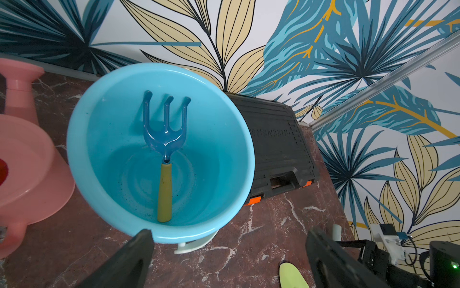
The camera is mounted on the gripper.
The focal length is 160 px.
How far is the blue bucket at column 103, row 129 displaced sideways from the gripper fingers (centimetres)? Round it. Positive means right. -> -16
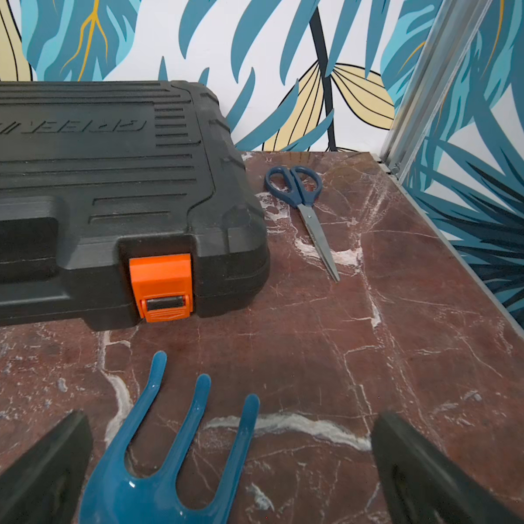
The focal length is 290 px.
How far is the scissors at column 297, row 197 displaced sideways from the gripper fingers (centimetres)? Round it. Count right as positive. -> +7
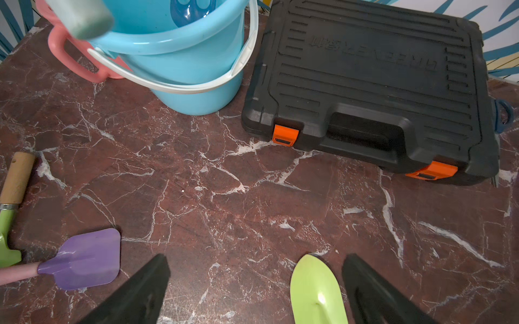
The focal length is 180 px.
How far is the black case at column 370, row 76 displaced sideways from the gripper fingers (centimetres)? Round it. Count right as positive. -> +18
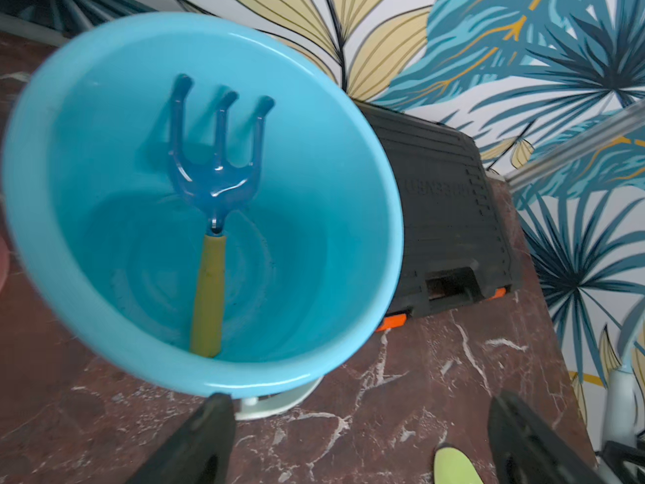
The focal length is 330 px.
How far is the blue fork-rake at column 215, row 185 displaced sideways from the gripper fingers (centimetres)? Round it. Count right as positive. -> -11
